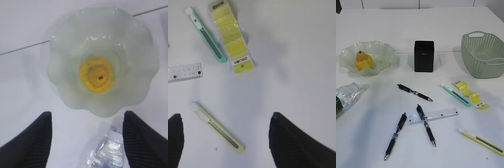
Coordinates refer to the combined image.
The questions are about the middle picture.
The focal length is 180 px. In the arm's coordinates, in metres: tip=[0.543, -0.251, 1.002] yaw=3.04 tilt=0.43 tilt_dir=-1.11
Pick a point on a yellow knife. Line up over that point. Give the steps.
Yellow knife: at (216, 127)
Spot straight below the gripper: (250, 87)
Error right in the picture: about -0.060 m
Error up in the picture: about -0.074 m
Picture right, in the arm's axes = (cos(yaw), sin(yaw)) = (cos(3.04), sin(3.04)) = (-0.995, 0.101)
Picture up, in the arm's axes = (-sin(yaw), cos(yaw)) = (-0.101, -0.995)
Move = error right * picture right + error up * picture up = -0.060 * (-0.995, 0.101) + (-0.074) * (-0.101, -0.995) = (0.067, 0.068) m
Target = tip + move = (0.543, -0.251) + (0.067, 0.068) = (0.610, -0.183) m
Distance to move = sqrt(0.067^2 + 0.068^2) = 0.095 m
Lined up before the move (within 0.02 m)? 0.095 >= 0.02, so no
